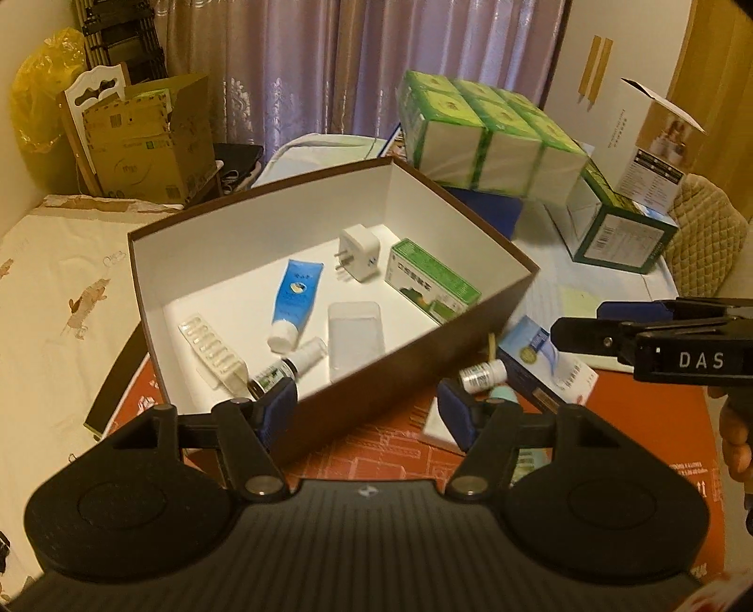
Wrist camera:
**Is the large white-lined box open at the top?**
Yes, the large white-lined box is open at the top.

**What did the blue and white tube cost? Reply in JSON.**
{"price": null, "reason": "can't tell from the photo"}

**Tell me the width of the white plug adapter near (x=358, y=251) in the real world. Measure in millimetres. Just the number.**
54

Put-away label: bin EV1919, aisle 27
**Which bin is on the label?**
The bin on the label is EV1919.

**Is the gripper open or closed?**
It is open.

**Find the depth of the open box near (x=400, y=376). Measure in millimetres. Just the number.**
280

